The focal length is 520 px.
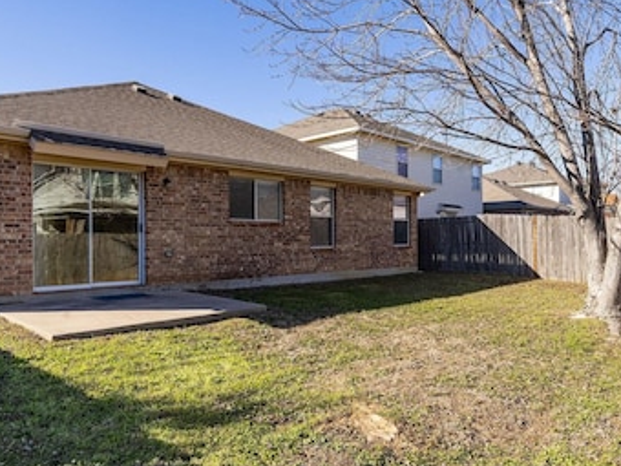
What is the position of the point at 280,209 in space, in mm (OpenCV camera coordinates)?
(-682, -531, 12098)

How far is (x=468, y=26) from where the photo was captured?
7.13m

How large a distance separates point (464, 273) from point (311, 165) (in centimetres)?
663

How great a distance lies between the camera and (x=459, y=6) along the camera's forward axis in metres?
7.15

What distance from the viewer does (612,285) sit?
724cm

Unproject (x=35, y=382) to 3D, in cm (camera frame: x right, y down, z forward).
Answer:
(-248, 136, 477)

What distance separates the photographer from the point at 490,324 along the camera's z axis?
306 inches

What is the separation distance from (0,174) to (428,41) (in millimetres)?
6587

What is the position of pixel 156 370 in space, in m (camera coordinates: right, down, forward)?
(-1.52, 1.36, 5.17)

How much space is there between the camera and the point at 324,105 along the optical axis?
21.7 feet

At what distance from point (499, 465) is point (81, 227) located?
7.79 m

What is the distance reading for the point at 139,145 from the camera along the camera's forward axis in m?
9.27

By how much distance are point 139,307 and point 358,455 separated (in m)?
5.24

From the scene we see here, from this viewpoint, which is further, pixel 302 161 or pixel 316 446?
pixel 302 161

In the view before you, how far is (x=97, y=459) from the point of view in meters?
3.31

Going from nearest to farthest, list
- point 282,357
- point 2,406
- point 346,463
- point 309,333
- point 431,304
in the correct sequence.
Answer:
point 346,463 → point 2,406 → point 282,357 → point 309,333 → point 431,304

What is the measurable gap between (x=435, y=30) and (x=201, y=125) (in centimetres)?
694

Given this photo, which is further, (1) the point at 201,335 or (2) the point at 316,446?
(1) the point at 201,335

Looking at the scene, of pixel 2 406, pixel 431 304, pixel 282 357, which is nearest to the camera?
pixel 2 406

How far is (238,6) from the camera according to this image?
653 cm

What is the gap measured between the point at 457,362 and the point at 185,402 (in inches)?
116

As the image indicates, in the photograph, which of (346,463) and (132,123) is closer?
(346,463)

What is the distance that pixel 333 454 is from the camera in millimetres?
3452
